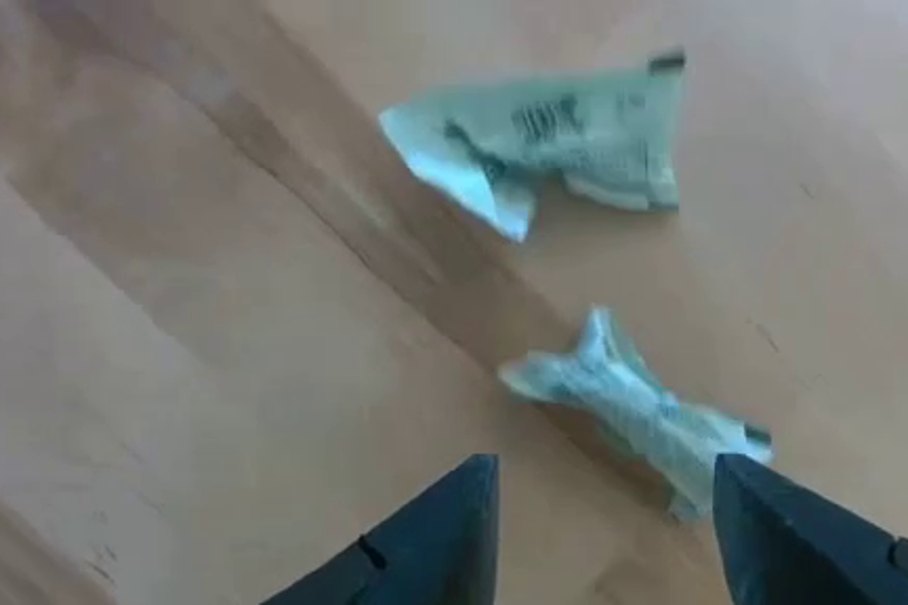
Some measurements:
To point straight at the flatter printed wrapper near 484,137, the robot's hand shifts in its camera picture up.
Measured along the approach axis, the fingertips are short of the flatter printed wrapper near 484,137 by 0.04 m.
